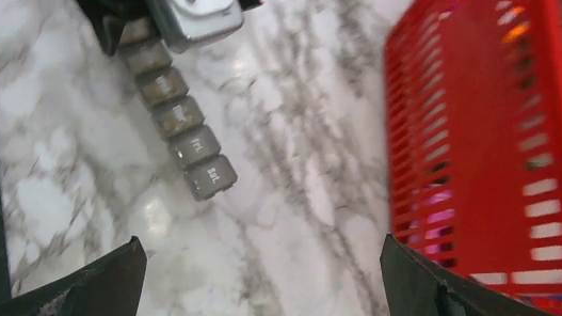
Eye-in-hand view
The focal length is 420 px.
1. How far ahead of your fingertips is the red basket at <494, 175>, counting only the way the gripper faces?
around 142 millimetres
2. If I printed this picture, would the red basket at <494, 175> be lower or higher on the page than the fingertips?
higher
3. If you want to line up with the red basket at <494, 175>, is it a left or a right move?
right
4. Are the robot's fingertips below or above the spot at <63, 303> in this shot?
above
